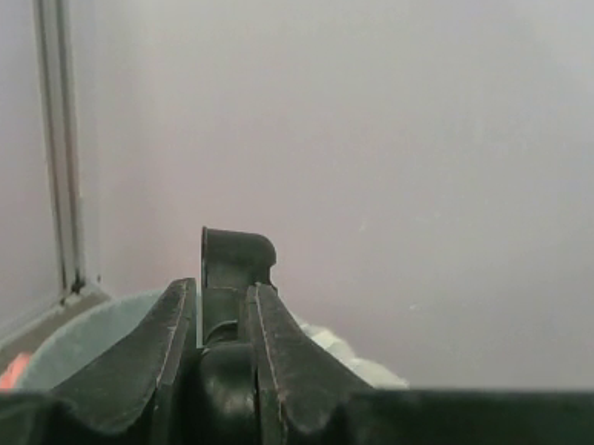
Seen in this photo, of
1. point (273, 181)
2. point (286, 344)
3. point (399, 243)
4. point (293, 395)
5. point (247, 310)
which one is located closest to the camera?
point (293, 395)

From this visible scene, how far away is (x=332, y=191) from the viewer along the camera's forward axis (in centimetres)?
57.0

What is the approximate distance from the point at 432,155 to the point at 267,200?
182mm

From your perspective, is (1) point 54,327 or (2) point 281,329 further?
(1) point 54,327

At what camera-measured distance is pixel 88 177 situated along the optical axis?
0.769 meters

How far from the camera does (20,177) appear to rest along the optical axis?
722mm

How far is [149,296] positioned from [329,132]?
0.215 m

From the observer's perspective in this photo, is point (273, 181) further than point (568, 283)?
Yes

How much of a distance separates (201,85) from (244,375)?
0.533 m

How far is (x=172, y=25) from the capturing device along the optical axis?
23.30 inches

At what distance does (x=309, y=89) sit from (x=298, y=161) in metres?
0.071

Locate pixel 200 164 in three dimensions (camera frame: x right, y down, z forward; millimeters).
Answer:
(-106, -62, 649)

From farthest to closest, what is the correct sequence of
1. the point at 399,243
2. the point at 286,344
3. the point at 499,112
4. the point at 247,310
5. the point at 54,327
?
the point at 54,327
the point at 399,243
the point at 499,112
the point at 247,310
the point at 286,344

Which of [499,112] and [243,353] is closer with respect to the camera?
[243,353]

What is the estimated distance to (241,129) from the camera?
0.598m

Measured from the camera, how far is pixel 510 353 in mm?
537

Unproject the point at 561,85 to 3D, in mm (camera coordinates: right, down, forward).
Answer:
(180, -95, 435)

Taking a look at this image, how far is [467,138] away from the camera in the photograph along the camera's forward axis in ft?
1.581

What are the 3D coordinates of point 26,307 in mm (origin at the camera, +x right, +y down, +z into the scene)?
(-383, 121, 818)

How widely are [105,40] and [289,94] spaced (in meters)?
0.245

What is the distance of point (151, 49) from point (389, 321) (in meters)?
0.368

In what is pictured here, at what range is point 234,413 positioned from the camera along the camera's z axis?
99 mm

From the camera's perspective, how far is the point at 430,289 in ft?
1.818
